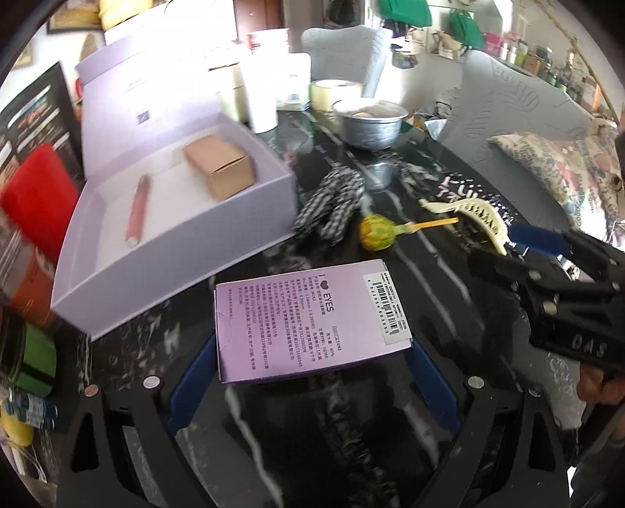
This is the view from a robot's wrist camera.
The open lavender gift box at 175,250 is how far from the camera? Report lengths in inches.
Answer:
5.7
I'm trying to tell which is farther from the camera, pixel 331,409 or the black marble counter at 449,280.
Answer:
black marble counter at 449,280
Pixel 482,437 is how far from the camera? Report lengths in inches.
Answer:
1.6
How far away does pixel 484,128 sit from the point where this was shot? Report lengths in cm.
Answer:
33.7
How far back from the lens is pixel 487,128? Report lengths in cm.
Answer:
33.3
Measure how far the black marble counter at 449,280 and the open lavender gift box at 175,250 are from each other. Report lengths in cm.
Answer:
20.3
